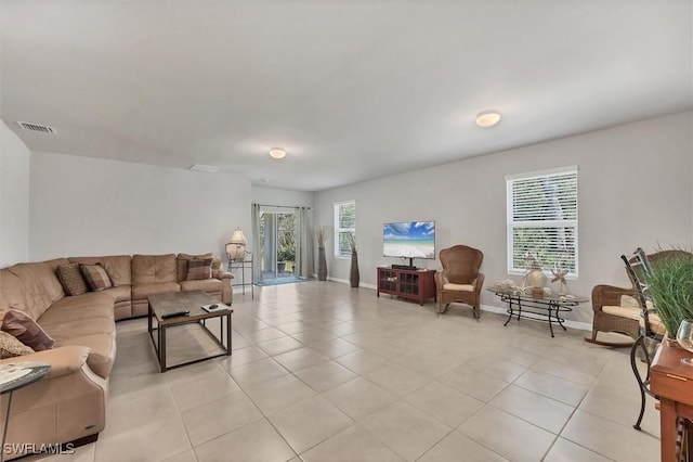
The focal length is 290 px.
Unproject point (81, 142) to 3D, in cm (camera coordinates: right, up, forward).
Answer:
(-370, 123, 405)

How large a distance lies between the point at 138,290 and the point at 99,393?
3.00 m

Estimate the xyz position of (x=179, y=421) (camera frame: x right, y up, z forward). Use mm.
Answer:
(-1105, -1255, 1912)

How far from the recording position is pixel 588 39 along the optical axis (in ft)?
6.32

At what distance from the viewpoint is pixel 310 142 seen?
13.3 feet

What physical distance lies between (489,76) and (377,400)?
2.68m

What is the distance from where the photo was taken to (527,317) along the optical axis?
4.22 meters

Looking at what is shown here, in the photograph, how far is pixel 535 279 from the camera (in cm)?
374

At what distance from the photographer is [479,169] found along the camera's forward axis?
4766 millimetres

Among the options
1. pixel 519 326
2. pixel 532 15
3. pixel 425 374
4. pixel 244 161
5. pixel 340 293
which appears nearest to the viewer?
pixel 532 15

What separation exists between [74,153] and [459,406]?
622cm

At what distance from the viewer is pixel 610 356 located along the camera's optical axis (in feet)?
9.53

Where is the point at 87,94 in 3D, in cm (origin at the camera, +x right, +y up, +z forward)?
(-239, 125, 267)

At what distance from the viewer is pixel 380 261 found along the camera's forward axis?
657cm

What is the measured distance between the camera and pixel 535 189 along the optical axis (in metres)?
4.20

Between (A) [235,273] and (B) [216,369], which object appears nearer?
(B) [216,369]

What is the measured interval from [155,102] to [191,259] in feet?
10.0

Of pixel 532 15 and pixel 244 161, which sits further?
pixel 244 161

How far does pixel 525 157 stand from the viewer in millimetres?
4234

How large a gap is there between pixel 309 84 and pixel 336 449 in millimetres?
2648

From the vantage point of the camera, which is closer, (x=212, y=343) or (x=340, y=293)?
(x=212, y=343)

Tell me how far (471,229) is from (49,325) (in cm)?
534

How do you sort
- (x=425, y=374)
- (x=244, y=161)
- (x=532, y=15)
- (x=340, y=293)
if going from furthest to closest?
(x=340, y=293), (x=244, y=161), (x=425, y=374), (x=532, y=15)
